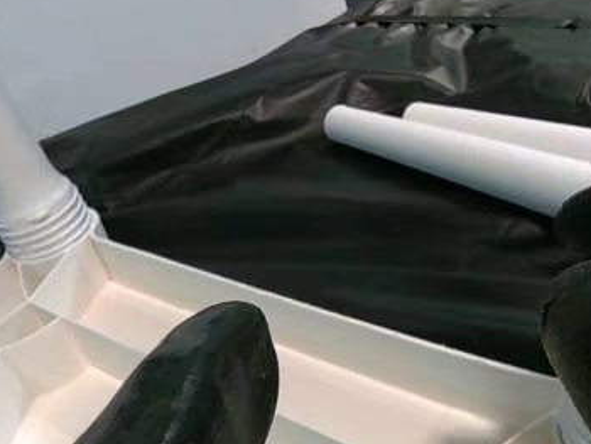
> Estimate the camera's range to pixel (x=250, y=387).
0.088 m
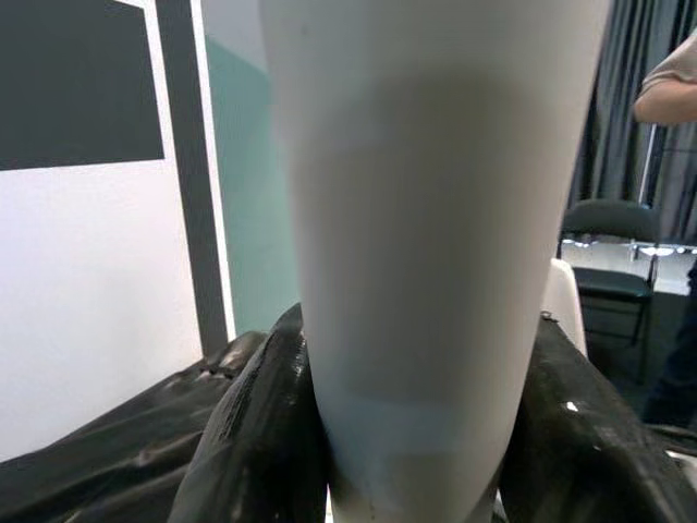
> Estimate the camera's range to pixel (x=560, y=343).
0.067 m
